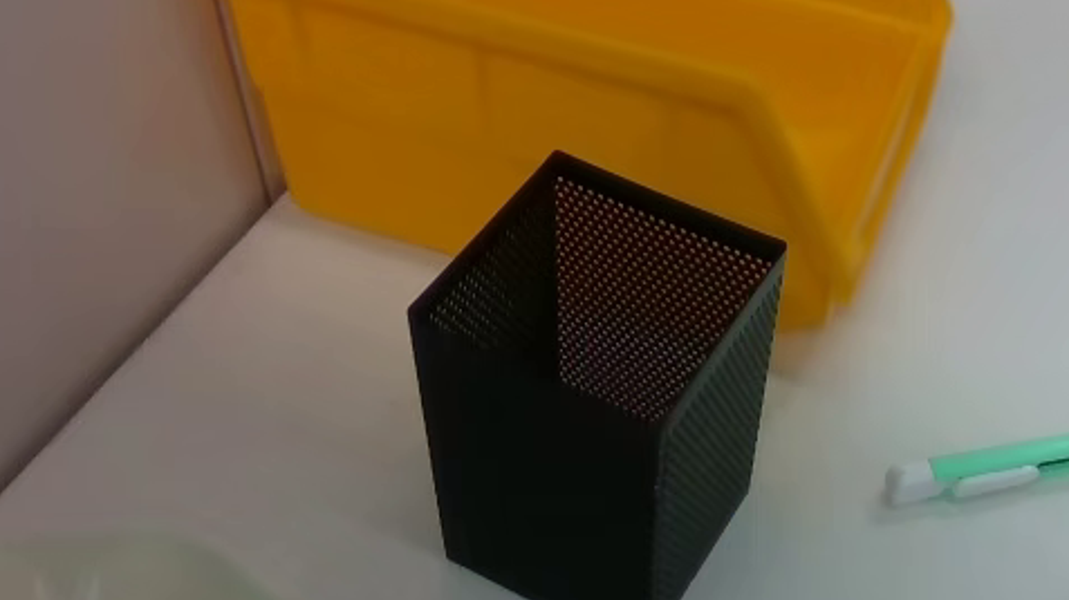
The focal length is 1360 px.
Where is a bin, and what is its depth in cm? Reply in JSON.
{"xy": [590, 54], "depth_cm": 38.9}
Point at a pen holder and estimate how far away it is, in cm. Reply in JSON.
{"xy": [599, 426], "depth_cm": 32.5}
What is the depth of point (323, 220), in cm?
51.0
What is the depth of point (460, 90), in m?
0.42
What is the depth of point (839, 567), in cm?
42.4
